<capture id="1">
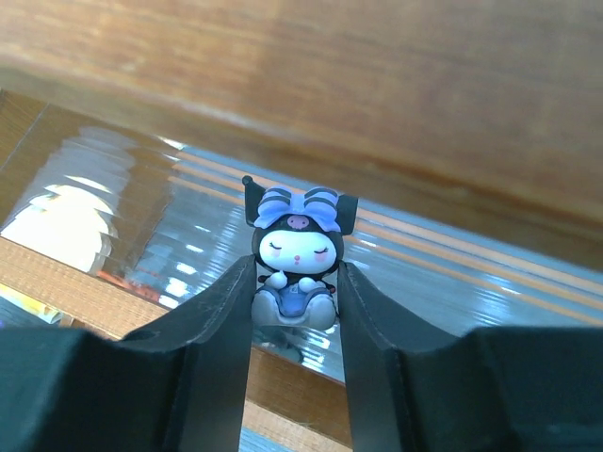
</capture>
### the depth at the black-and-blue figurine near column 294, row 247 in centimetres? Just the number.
13.3

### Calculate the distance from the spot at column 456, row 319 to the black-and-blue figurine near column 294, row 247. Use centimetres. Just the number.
20.5

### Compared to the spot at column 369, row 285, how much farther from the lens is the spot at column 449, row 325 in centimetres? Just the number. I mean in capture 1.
17.3

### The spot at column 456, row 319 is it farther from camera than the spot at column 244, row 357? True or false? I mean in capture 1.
True.

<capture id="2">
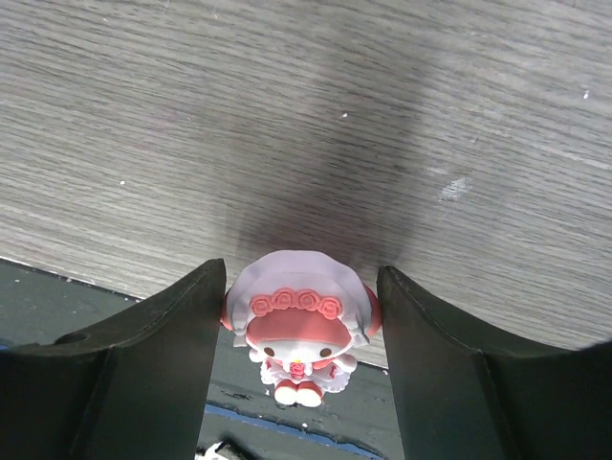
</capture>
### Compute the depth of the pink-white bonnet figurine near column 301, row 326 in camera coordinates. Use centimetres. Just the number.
12.2

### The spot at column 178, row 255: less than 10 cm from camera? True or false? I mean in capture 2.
False.

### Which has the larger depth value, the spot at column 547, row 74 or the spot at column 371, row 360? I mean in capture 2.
spot at column 371, row 360

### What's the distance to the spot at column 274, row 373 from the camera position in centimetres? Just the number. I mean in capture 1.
14.4

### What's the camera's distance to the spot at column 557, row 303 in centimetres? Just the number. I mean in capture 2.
15.1

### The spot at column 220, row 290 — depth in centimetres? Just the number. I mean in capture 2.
14.1

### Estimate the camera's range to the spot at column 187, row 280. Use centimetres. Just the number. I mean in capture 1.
32.1

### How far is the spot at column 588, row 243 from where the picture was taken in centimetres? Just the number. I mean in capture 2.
13.8

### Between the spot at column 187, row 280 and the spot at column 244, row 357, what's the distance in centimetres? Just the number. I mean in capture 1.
22.4

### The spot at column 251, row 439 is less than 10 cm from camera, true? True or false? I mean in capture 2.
False.

